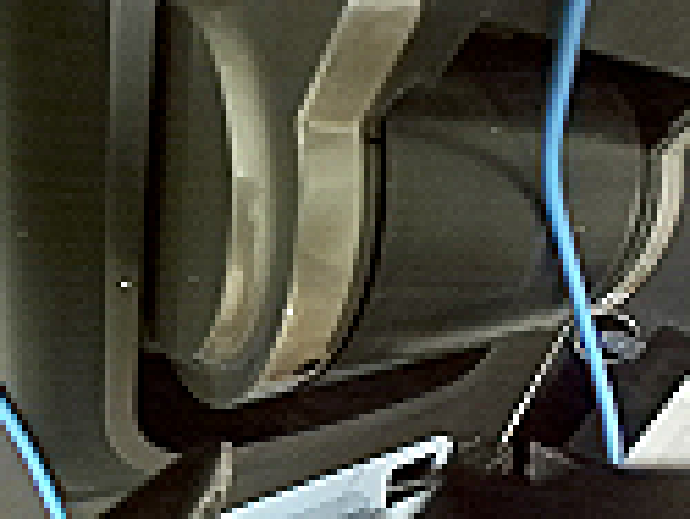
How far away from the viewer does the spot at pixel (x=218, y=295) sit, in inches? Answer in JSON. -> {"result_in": 4.4}
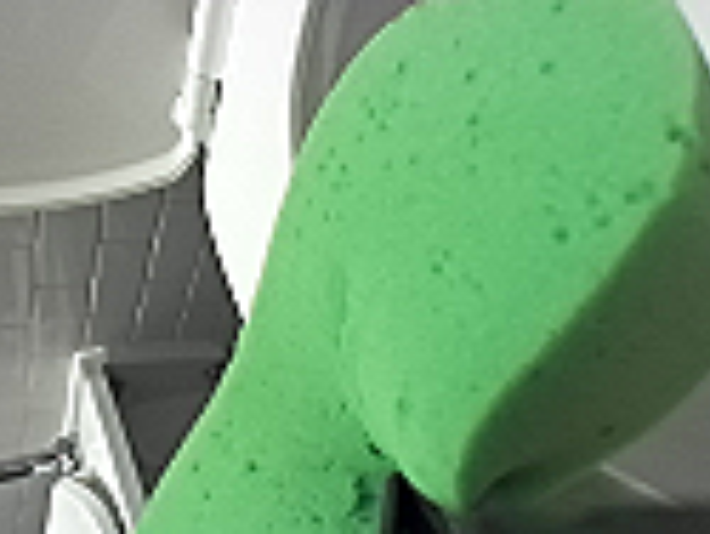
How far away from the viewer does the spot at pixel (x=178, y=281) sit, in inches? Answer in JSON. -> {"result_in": 33.5}
